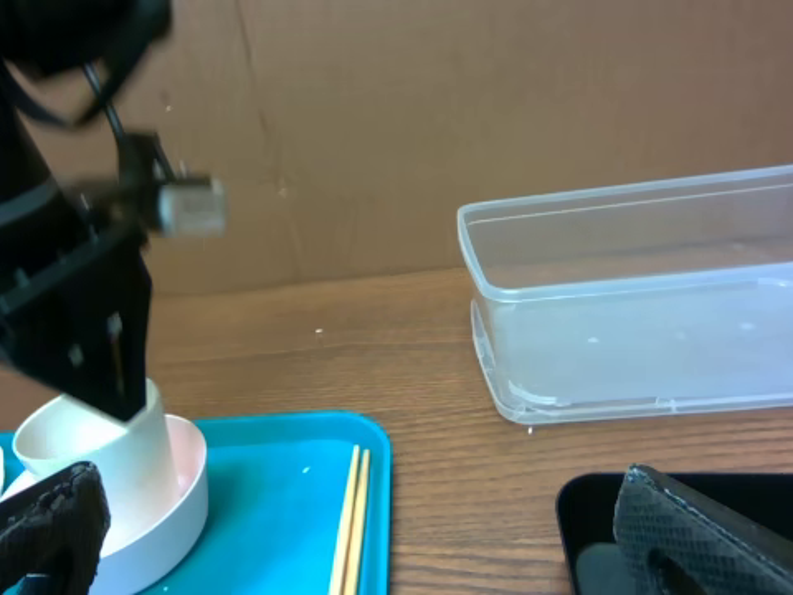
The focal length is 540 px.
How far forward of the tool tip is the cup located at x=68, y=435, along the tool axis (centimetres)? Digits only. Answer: 16.2
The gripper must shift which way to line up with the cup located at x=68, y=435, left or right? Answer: left
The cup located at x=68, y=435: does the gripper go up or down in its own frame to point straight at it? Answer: down
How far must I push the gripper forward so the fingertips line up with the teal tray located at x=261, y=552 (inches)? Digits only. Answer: 5.7
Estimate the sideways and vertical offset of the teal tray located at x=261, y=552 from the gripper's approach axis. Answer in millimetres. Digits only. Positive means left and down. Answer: (+56, +189)
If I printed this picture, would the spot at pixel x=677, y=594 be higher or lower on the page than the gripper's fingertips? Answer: lower
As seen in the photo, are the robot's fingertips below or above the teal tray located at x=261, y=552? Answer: above
